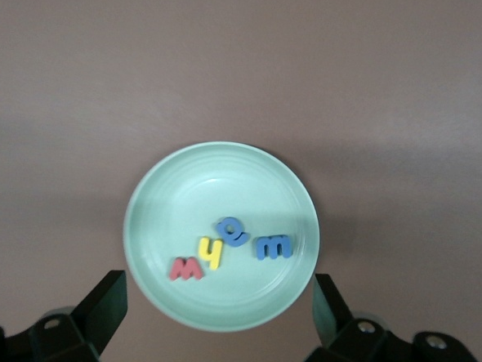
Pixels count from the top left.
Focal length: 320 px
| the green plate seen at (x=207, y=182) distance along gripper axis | 18 cm. |
